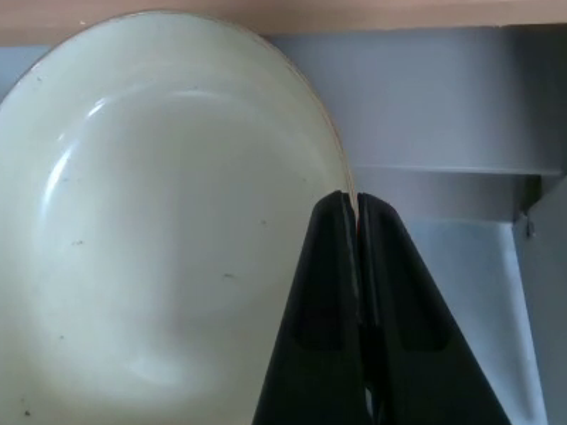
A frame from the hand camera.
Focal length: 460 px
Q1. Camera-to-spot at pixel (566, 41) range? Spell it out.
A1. fifty-two centimetres

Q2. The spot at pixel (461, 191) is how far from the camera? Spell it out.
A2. seventy-five centimetres

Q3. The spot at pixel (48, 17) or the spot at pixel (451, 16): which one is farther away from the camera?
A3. the spot at pixel (48, 17)

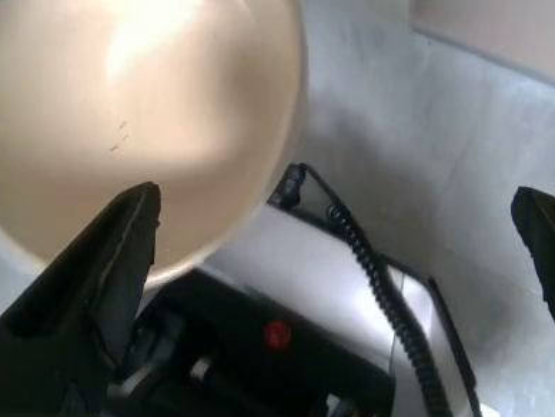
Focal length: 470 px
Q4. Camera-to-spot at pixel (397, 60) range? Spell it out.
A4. sixty-six centimetres

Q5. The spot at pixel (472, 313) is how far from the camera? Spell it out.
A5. sixty-five centimetres

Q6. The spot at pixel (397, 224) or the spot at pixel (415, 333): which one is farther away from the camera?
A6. the spot at pixel (397, 224)

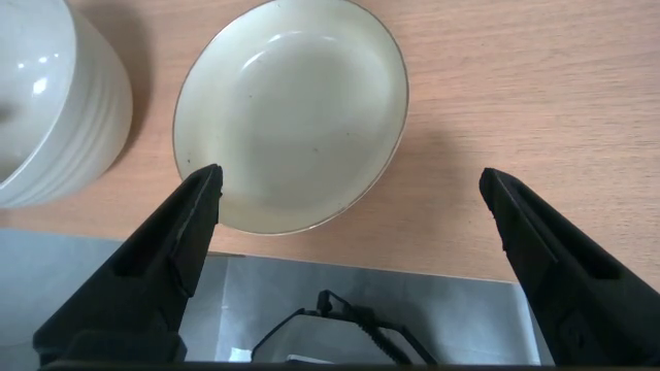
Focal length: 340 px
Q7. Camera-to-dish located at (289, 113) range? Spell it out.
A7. twenty-four centimetres

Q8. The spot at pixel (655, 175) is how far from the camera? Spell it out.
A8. sixteen centimetres

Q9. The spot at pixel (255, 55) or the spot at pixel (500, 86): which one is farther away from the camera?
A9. the spot at pixel (255, 55)

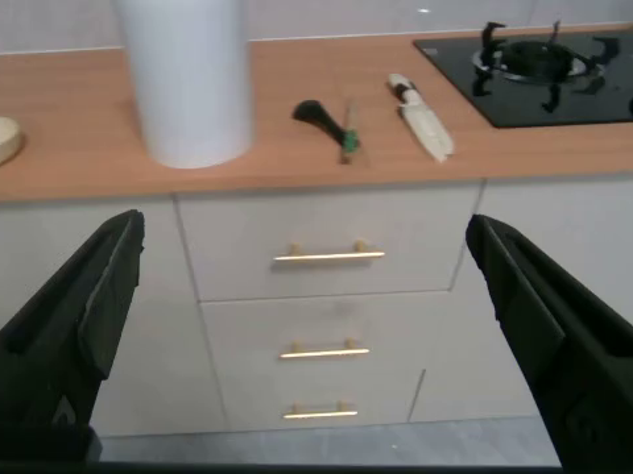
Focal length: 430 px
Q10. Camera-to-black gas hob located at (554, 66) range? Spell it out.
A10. sixty-five centimetres

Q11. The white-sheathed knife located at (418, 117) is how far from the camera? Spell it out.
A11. fifty-four centimetres

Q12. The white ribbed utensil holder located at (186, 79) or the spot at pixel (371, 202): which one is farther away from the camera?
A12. the spot at pixel (371, 202)

